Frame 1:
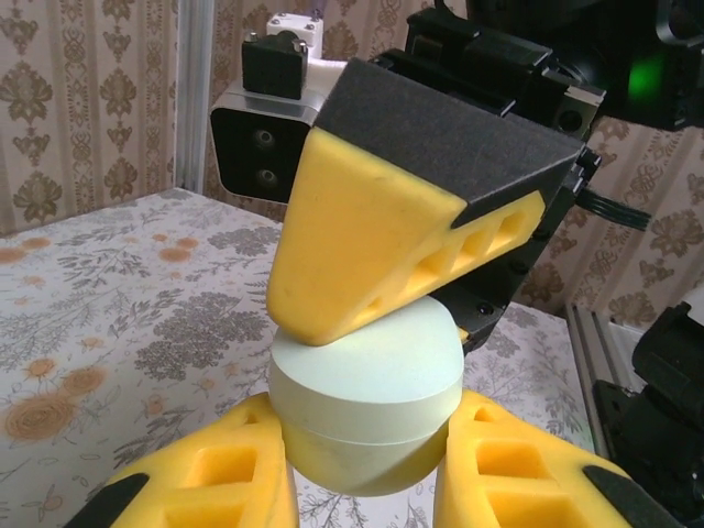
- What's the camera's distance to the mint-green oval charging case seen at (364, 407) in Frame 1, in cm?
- 7.0cm.
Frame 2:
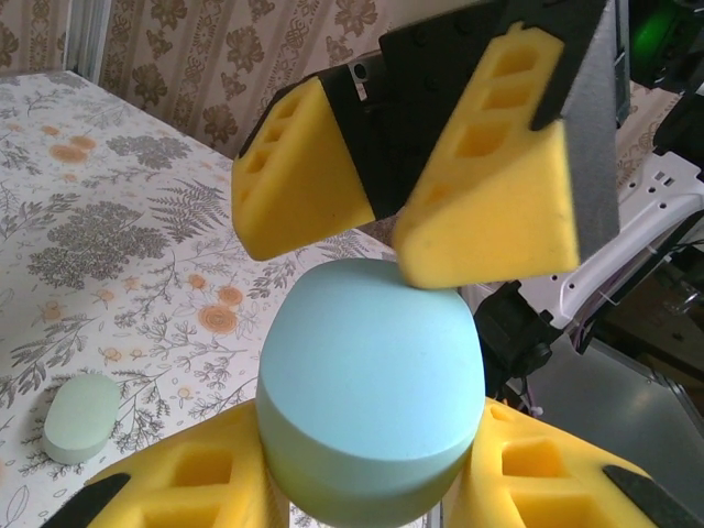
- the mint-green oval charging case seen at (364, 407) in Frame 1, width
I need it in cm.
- 3.3cm.
